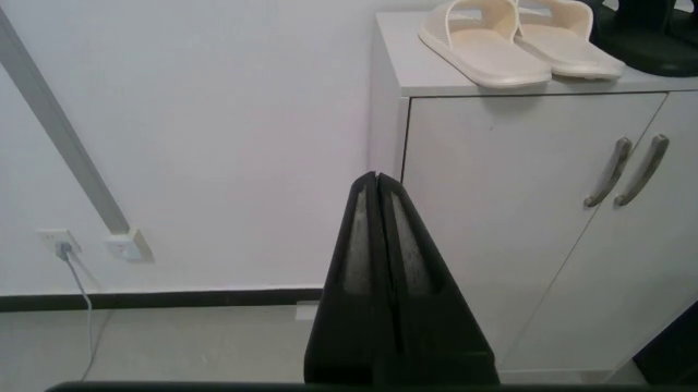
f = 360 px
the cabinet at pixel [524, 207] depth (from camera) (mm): 377
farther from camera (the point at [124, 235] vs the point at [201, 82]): point at [124, 235]
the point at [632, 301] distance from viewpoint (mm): 509
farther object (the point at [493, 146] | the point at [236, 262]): point at [236, 262]
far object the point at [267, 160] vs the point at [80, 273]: point at [80, 273]
